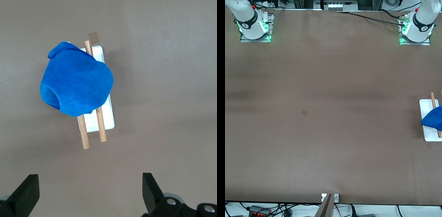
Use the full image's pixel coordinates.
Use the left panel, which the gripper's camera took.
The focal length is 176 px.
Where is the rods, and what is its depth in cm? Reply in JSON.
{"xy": [101, 128], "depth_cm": 42.7}
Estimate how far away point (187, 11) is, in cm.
46.8
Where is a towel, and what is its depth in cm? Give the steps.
Location: (76, 88)
Edge pixels: (47, 66), (105, 100)
Size in the image = √((105 - 47)² + (100 - 66)²) = 67 px
Physical size ≈ 14.0 cm
Distance = focal length · physical size / size in the image = 176 · 14.0 / 67 = 36.8 cm
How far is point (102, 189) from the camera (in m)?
0.570
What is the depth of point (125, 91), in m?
0.510
